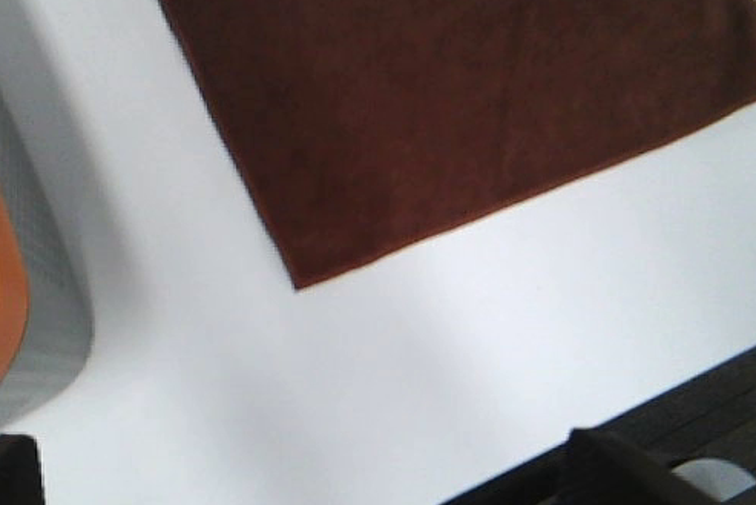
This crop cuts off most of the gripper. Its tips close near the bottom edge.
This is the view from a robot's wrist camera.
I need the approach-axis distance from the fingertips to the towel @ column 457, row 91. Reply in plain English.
Approximately 36.8 centimetres.
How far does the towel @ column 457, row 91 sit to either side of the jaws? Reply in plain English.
I'd say 10.0 centimetres to the right.
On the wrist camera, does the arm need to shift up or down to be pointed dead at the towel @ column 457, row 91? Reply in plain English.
Go up to aim at the towel @ column 457, row 91.
